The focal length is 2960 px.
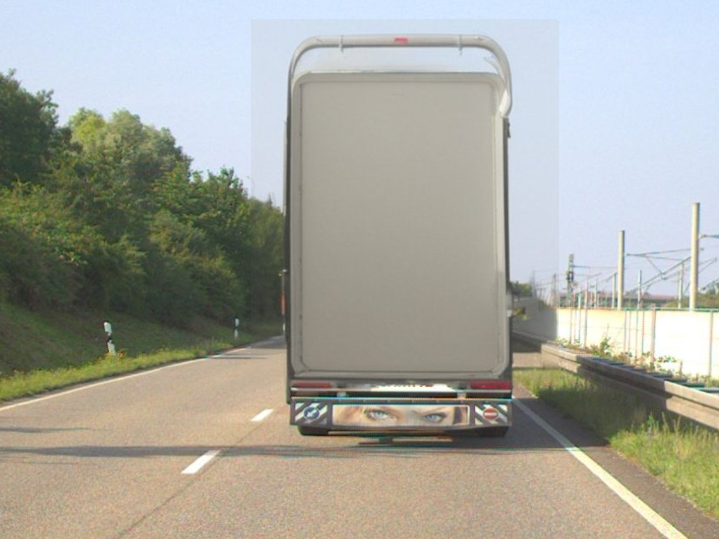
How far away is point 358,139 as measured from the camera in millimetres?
30281

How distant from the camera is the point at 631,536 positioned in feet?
64.1

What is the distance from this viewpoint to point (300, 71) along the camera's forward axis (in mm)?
30291

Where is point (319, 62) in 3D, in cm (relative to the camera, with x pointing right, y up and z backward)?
(-41, 210, -3032)

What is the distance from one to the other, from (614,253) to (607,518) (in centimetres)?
907

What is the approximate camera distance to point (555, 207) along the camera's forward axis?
98.2 ft

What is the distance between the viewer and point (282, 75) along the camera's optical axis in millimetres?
30264

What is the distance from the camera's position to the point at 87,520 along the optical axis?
20665 mm

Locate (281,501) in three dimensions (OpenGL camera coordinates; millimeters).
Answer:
(-609, -1800, -23123)

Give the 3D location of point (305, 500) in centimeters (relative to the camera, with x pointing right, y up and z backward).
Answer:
(-42, -180, -2326)

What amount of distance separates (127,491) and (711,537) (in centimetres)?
612

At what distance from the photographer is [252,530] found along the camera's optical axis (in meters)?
19.9

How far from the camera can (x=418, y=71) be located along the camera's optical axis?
99.4 feet

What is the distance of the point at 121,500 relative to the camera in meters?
23.0

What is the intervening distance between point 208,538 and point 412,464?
30.1ft

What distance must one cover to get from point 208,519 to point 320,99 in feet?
32.3
